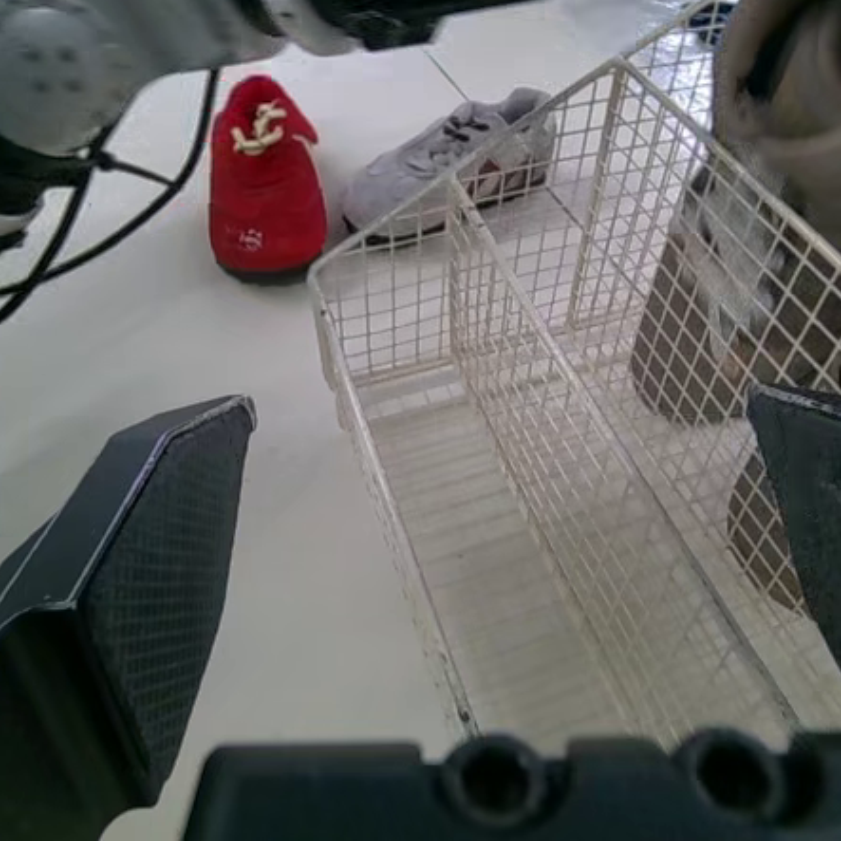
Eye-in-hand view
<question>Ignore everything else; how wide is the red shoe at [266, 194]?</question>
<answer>My estimate is 6.6 centimetres.</answer>
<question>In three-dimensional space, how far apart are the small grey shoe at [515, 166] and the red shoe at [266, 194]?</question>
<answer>16.3 centimetres or so.</answer>
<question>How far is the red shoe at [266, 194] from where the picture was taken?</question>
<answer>Maybe 45.5 centimetres.</answer>
